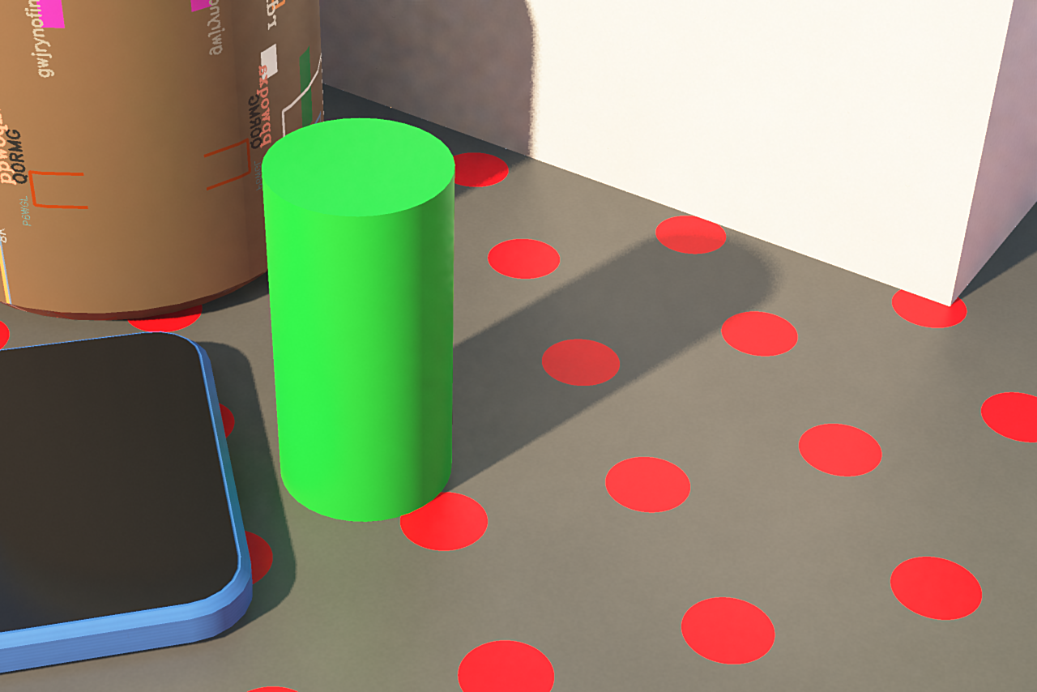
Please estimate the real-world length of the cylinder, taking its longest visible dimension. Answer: 69 mm.
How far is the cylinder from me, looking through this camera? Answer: 287 mm.
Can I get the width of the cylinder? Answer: 30 mm.
